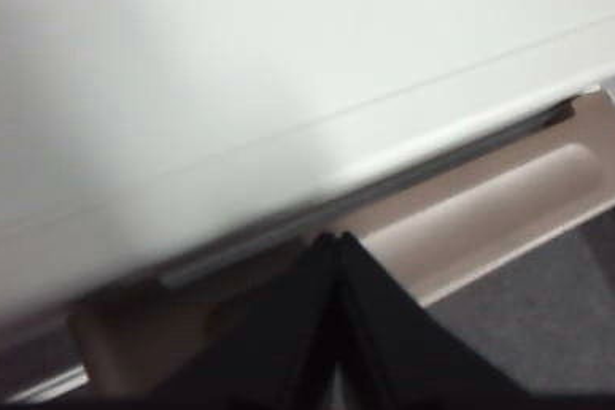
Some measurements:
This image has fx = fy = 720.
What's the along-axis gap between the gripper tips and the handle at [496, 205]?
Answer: roughly 3.2 cm
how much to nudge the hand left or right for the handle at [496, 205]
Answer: right by 3.4 cm
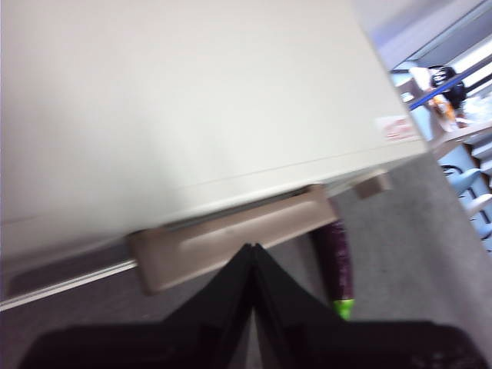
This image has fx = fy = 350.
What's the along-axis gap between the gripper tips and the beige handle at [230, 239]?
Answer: roughly 5.1 cm
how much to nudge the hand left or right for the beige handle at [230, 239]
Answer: left by 1.2 cm
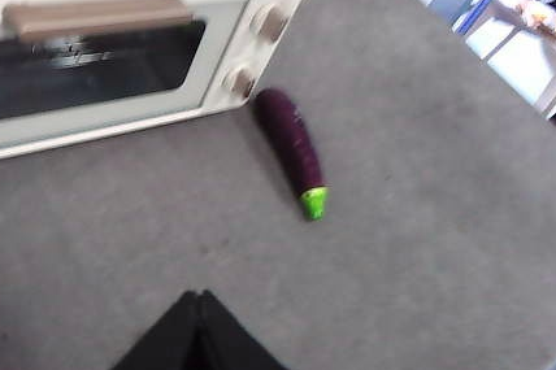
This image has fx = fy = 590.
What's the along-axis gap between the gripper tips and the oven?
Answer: roughly 28.4 cm
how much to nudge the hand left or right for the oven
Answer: left by 9.4 cm
